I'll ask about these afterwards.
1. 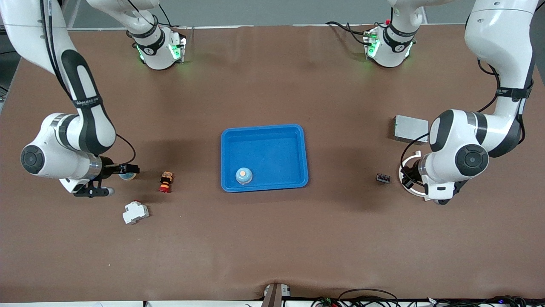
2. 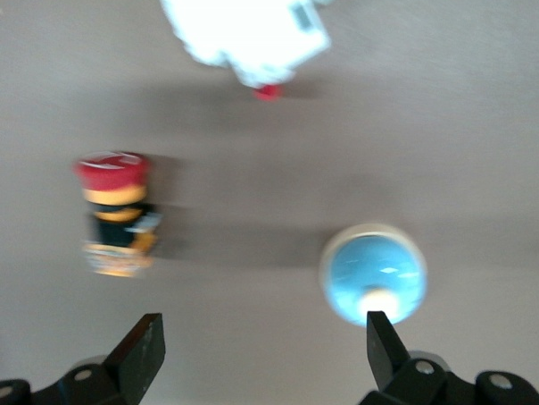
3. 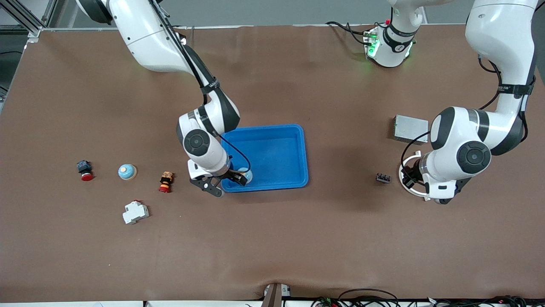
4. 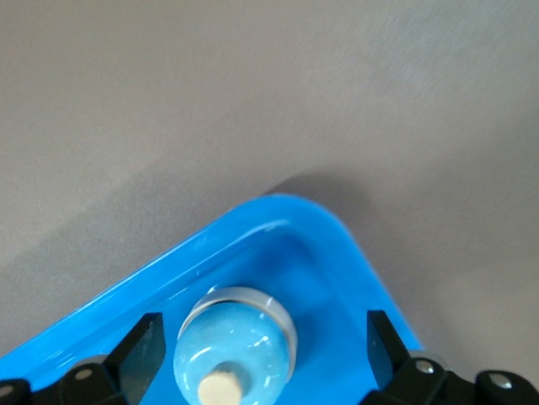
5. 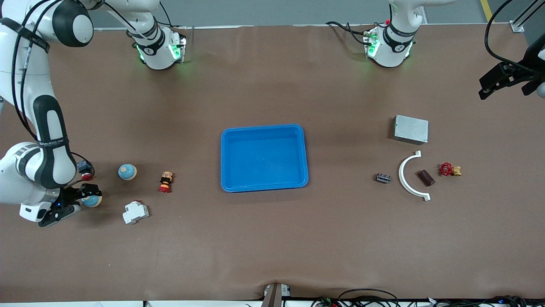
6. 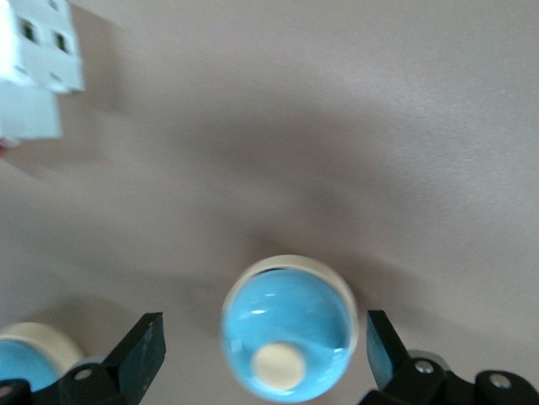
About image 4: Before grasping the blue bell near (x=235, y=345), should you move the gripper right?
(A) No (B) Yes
(A) No
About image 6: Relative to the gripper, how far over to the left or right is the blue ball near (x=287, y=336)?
0.4 inches right
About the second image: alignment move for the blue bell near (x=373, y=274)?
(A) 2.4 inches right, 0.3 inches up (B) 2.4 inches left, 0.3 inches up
(A) 2.4 inches right, 0.3 inches up
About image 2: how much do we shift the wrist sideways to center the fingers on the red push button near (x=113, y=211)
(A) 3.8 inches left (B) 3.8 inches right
(A) 3.8 inches left
